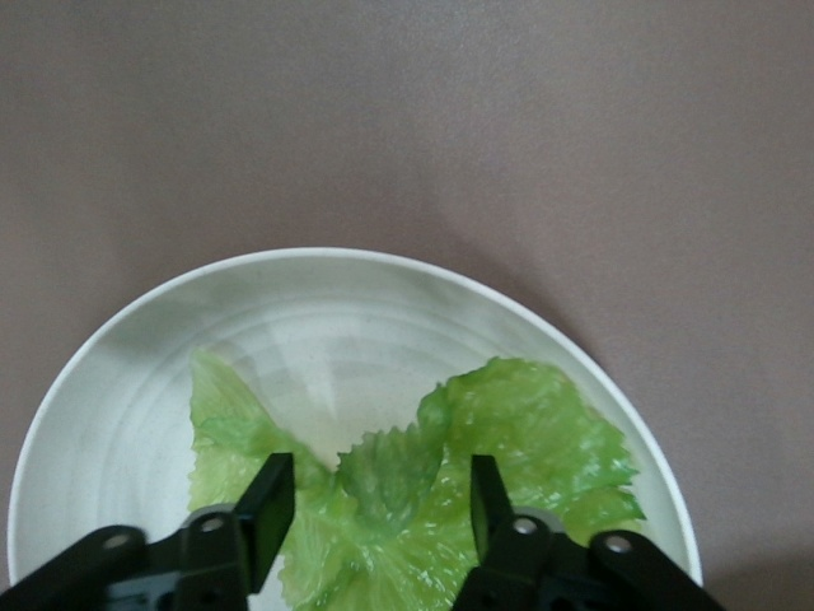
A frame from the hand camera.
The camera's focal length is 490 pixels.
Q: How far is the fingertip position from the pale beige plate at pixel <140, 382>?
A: Around 3.5 in.
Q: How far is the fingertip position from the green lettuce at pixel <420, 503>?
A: Around 0.6 in.
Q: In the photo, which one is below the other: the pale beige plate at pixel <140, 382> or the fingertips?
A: The fingertips.
